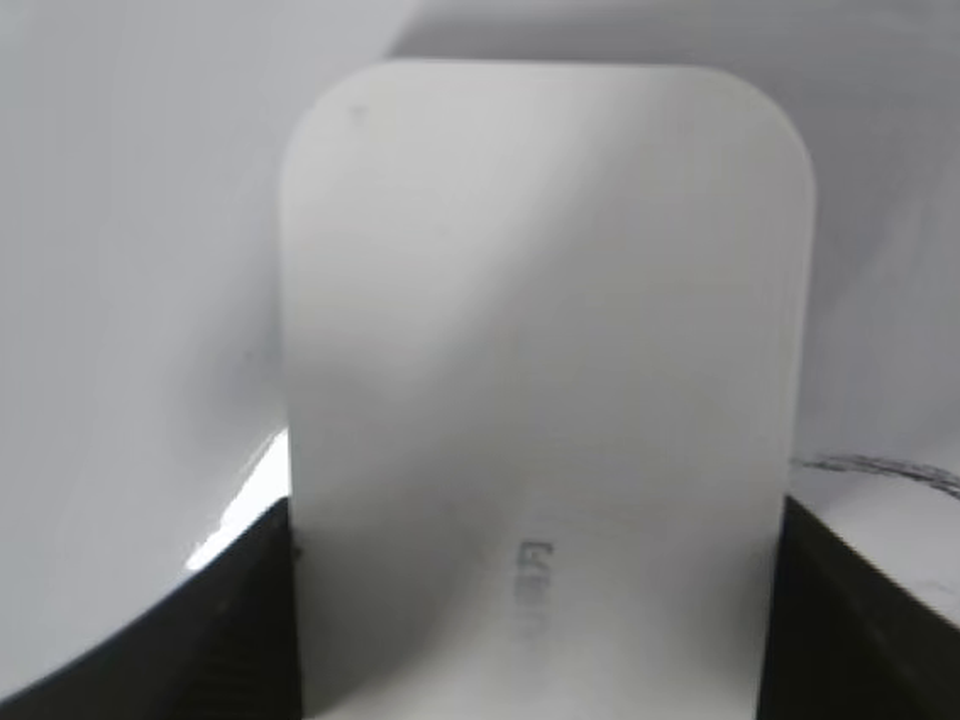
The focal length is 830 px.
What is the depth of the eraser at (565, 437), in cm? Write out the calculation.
True size ≈ 6.1 cm
Opposite edges: (290, 437), (791, 437)
Apparent size = 791 − 290 = 501 px
Distance from the camera = focal length × true size ÷ apparent size = 830 × 6.1 ÷ 501 = 10.1 cm
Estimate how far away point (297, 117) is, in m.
0.133
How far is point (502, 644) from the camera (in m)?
0.107
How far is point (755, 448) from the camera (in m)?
0.101
